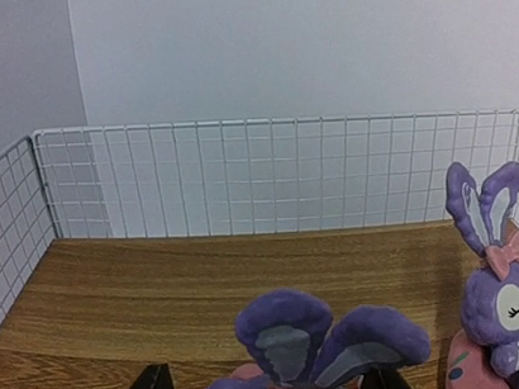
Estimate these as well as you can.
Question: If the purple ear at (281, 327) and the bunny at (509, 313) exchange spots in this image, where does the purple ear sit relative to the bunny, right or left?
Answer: Right

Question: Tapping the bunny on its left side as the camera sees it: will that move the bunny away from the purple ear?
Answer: Yes

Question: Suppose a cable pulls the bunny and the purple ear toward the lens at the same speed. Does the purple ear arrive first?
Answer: Yes

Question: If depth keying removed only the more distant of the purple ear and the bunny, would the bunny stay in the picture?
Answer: No

